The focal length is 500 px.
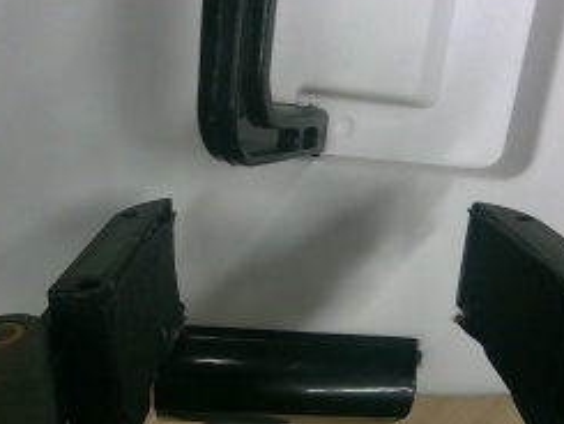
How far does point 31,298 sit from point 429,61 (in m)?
0.110

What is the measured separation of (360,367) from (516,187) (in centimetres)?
6.0

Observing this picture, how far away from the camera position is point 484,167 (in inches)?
5.04

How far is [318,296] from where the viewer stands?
0.128m

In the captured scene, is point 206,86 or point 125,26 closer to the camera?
point 206,86

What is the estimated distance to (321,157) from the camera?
12.0cm

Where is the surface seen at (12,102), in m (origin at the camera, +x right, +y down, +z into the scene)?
(-0.058, -0.024, 0.107)

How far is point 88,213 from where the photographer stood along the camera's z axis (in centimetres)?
11.5

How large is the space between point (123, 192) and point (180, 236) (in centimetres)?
1.7

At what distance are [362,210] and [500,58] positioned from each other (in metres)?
0.050

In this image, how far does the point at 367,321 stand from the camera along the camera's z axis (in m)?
0.131

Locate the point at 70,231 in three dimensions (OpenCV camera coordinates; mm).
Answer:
(-49, 5, 116)

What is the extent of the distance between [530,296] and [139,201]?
0.272ft

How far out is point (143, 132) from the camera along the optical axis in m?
0.112

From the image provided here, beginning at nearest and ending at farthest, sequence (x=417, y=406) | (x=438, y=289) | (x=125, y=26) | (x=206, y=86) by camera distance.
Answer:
(x=206, y=86), (x=125, y=26), (x=438, y=289), (x=417, y=406)

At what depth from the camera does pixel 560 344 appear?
0.072m

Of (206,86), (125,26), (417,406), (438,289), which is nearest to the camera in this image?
(206,86)

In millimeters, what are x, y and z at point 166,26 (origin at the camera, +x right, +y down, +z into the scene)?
(-25, -40, 108)

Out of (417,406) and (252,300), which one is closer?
(252,300)

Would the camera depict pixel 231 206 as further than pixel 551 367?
Yes

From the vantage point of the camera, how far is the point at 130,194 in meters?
0.115

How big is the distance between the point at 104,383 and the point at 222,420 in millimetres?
71

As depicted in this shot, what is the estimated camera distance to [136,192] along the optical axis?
116 millimetres
